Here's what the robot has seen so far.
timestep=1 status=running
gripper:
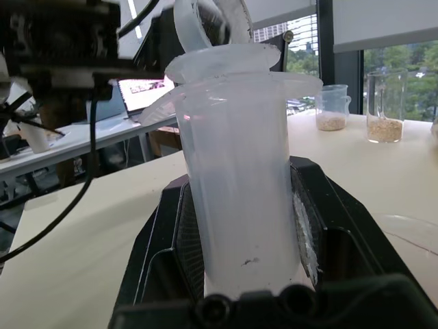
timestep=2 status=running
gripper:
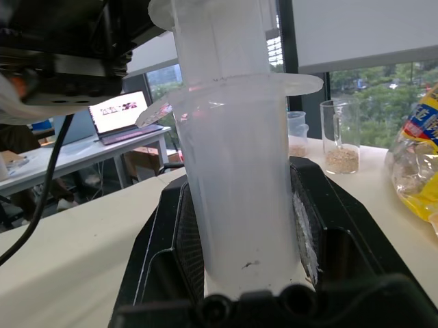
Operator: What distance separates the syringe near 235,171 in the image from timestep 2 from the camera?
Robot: 7.4 cm
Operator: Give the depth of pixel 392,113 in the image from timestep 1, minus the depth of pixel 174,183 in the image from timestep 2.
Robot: 38.8 cm
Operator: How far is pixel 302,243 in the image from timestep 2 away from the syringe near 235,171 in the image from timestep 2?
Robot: 2.9 cm
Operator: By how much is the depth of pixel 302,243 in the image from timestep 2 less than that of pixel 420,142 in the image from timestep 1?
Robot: 43.4 cm
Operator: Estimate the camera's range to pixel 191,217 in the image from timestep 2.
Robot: 8.2 cm
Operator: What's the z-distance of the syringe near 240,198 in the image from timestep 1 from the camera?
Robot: 7.7 cm
